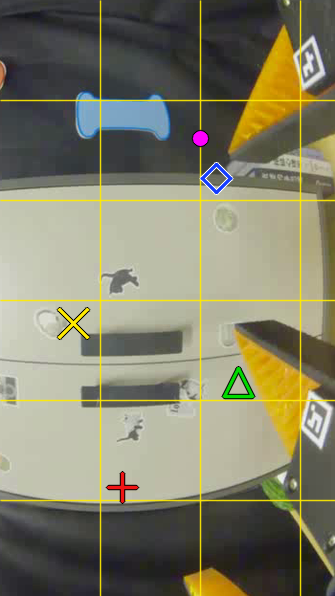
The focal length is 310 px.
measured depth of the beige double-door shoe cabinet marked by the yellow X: 40 cm
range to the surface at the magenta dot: 85 cm
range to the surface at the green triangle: 48 cm
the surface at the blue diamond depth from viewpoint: 44 cm
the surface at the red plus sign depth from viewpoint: 44 cm
